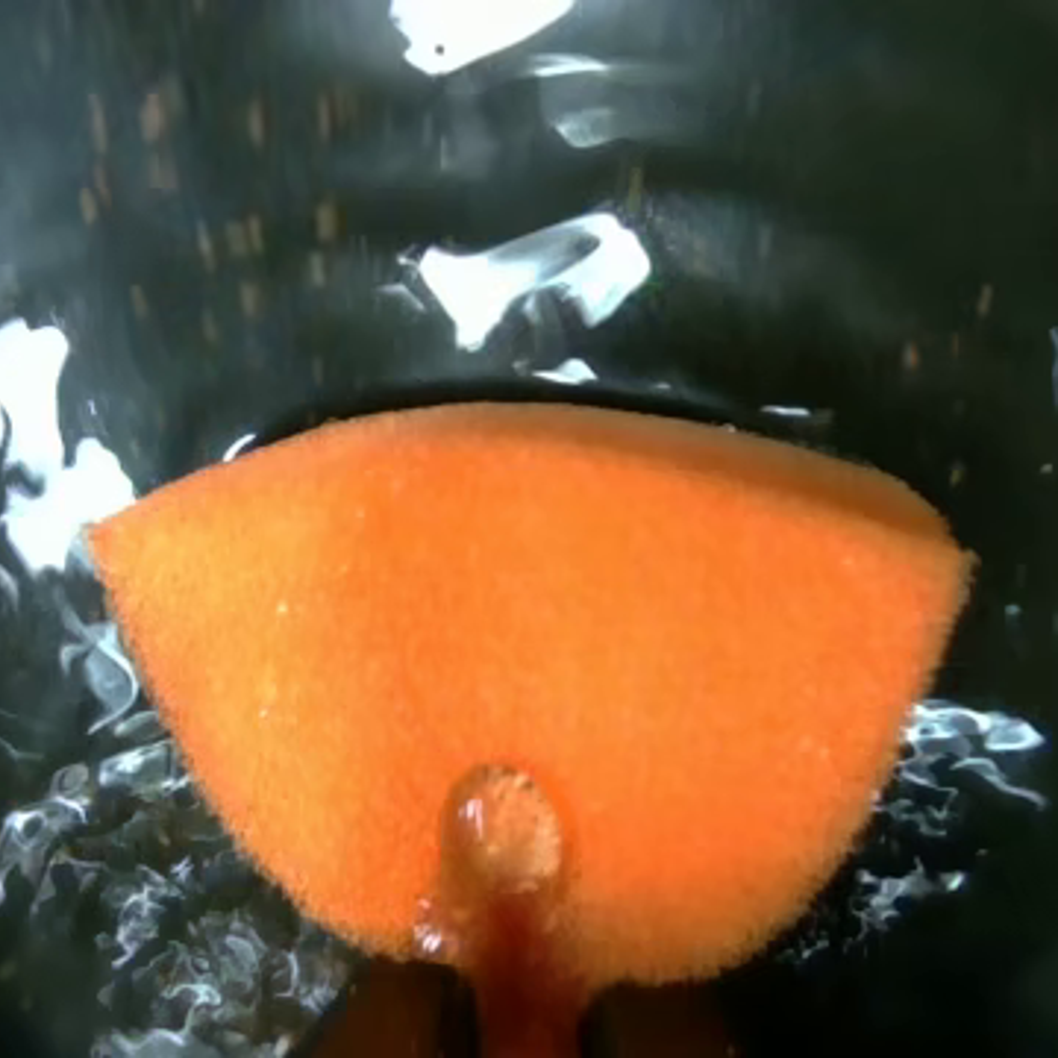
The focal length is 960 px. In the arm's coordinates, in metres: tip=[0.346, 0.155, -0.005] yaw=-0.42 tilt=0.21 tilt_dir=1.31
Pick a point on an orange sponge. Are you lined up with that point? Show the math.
Orange sponge: pixel (609, 601)
Where the gripper would land: (526, 870)
Offset right in the picture ≈ 0.006 m
Offset up in the picture ≈ 0.032 m
Picture right, in the arm's axes = (cos(yaw), sin(yaw)) = (cos(-0.42), sin(-0.42)) = (0.913, -0.408)
Picture up, in the arm's axes = (-sin(yaw), cos(yaw)) = (0.408, 0.913)
Move = offset right × picture right + offset up × picture up = 0.006 × (0.913, -0.408) + 0.032 × (0.408, 0.913) = (0.019, 0.027) m
New position = tip + move = (0.346, 0.155) + (0.019, 0.027) = (0.365, 0.182) m
Length of the move = √(0.019² + 0.027²) = 0.033 m
Lined up (within 0.02 m)? 0.033 ≥ 0.02, so no
